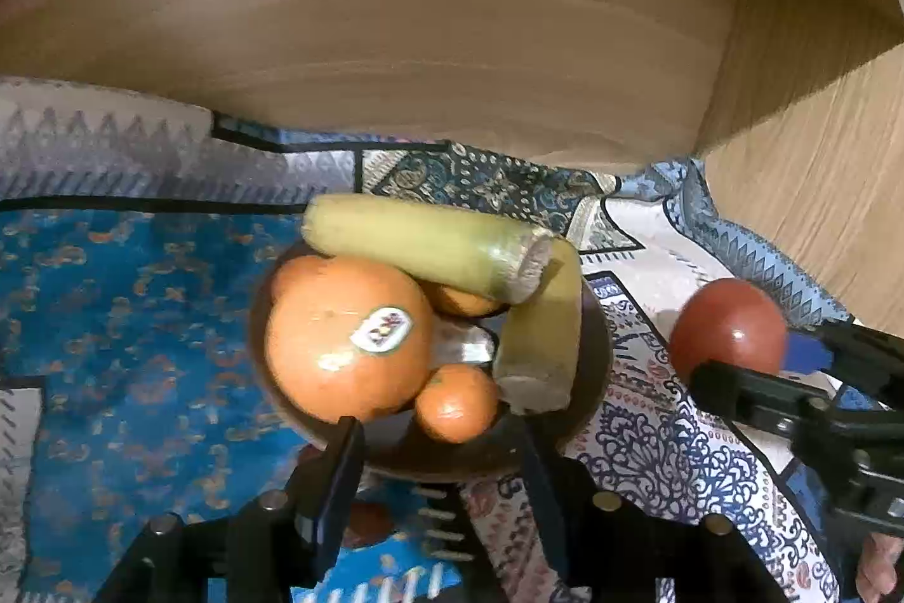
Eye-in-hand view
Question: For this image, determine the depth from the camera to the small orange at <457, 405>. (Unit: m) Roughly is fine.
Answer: Estimated at 0.15 m.

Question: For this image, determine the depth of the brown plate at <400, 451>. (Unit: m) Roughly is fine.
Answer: Estimated at 0.15 m.

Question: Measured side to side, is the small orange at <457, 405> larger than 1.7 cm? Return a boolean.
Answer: True

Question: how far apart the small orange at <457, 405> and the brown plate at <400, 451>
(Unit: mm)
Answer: It's about 29 mm.

